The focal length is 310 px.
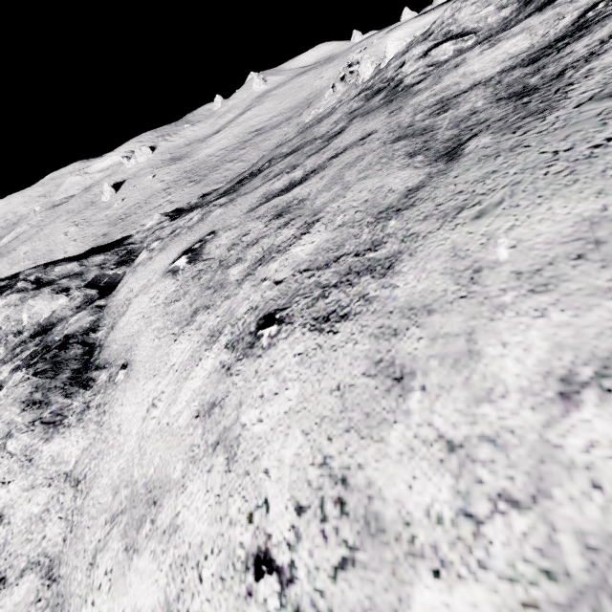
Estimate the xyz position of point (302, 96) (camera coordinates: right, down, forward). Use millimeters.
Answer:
(-536, -33632, 49031)

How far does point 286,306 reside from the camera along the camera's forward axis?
218 cm

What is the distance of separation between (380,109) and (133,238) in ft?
19.7

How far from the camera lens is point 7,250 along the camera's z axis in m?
59.4

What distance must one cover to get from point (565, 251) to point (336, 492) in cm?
141

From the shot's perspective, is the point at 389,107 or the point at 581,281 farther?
the point at 389,107

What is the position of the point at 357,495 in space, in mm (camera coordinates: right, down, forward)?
(208, 772, 1244)

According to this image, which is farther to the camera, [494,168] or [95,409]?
[95,409]

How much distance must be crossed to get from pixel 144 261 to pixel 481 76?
5428 millimetres

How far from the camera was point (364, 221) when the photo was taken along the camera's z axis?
230cm

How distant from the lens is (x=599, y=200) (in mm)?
1327

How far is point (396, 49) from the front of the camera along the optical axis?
67.2 feet

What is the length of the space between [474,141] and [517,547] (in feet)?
7.87

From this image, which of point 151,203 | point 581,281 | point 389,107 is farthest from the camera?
point 151,203

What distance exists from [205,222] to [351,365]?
173 inches

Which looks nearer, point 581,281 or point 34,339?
point 581,281

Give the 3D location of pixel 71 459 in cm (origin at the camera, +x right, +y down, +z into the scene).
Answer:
(-212, 138, 276)

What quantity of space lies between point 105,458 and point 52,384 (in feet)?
5.36

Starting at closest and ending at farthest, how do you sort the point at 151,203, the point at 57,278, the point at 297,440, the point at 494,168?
the point at 297,440 < the point at 494,168 < the point at 57,278 < the point at 151,203

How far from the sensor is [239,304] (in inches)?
102

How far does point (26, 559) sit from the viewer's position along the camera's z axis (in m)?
2.37

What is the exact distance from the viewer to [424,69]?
17.0 feet

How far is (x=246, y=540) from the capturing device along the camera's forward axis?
145 centimetres
